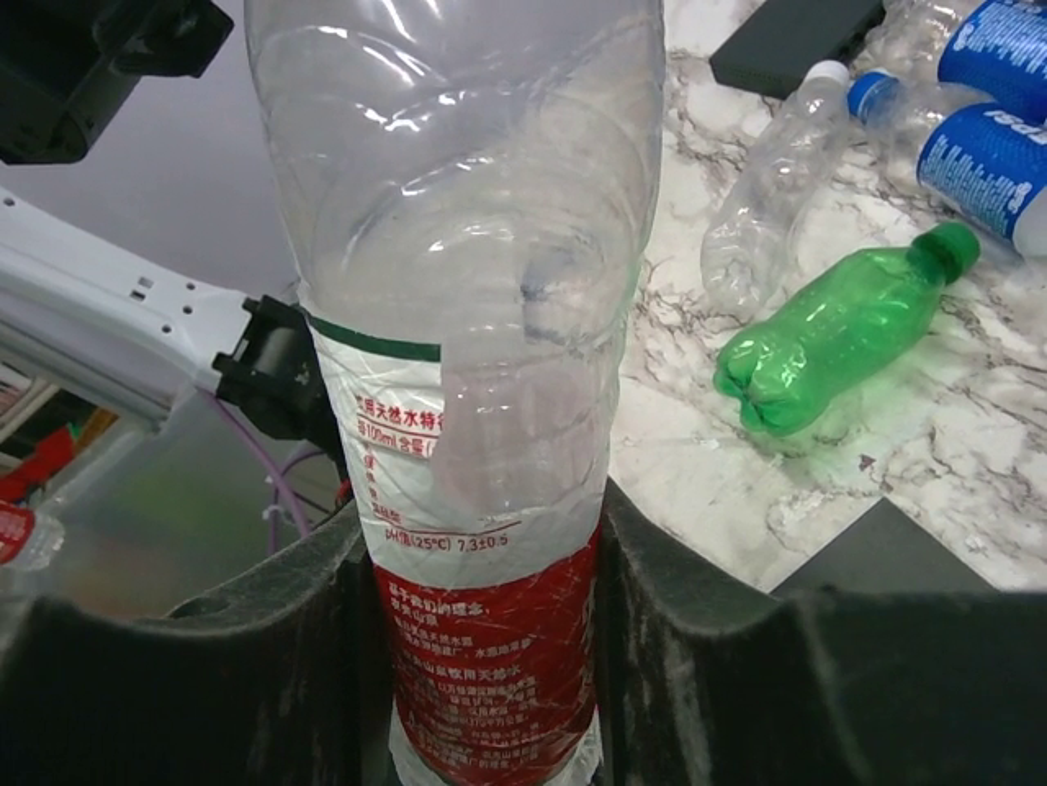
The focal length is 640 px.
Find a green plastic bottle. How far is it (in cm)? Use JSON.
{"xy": [871, 307], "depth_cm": 32.3}
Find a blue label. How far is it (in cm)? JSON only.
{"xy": [984, 159], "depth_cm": 33.2}
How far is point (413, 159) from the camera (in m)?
0.076
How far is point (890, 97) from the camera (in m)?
0.404
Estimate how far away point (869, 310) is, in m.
0.323
